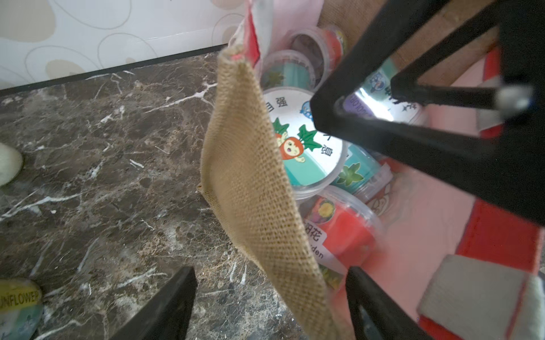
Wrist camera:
<question>how much sideways and how much vertical for the gripper to target the radish-lid jar seen at x=306, y=141</question>
<answer>right: 2.6 centimetres / up: 4.3 centimetres</answer>
<question>How far forward along the gripper's axis does the radish-lid jar seen at x=306, y=141 sit relative to the gripper's fingertips?</question>
<answer>6.9 centimetres</answer>
